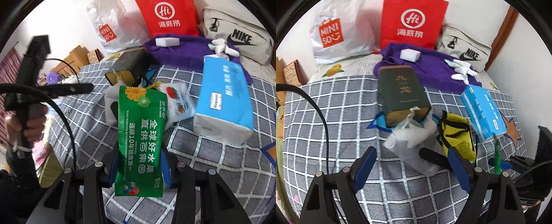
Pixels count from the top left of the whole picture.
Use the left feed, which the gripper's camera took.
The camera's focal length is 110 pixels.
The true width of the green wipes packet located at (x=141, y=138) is 43mm.
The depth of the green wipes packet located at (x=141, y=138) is 100mm.
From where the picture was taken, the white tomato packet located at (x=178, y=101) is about 154mm away.
